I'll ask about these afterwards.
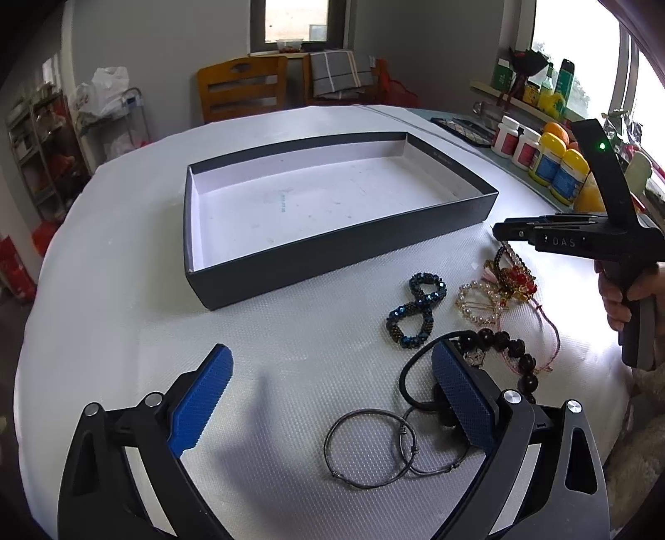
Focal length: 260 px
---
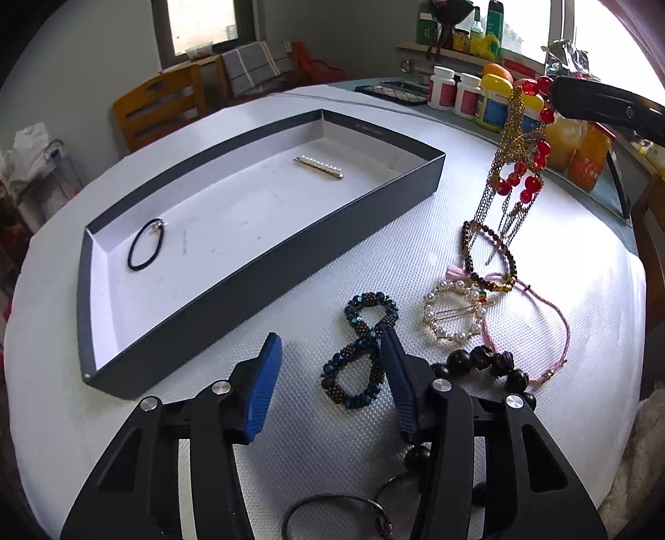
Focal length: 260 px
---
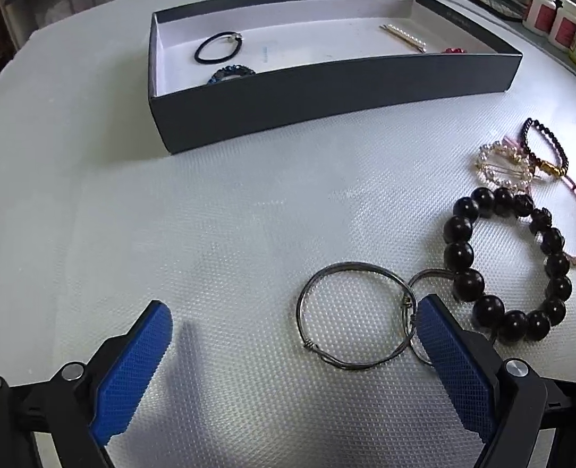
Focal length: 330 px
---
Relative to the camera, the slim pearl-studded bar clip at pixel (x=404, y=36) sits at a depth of 26.4 centimeters.
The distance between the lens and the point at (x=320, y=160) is 17.7 centimeters.
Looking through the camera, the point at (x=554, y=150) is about 19.0 centimeters away.
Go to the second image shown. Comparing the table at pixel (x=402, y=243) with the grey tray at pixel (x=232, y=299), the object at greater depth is the table.
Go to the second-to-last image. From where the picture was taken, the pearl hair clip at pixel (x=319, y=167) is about 23.2 centimeters away.
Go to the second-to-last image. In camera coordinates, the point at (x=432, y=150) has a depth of 19.0 centimeters.
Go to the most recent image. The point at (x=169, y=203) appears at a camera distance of 16.3 centimeters.
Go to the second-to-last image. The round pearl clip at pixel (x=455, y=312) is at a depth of 14.1 centimeters.
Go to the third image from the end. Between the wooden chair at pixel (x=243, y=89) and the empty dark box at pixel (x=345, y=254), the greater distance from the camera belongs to the wooden chair.
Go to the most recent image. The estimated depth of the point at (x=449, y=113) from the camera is 20.6 centimeters.
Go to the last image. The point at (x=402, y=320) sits 12.7 centimeters from the camera.
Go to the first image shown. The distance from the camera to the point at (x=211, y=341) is 15.1 centimeters.
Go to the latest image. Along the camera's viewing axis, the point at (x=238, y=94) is 16.2 centimeters out.
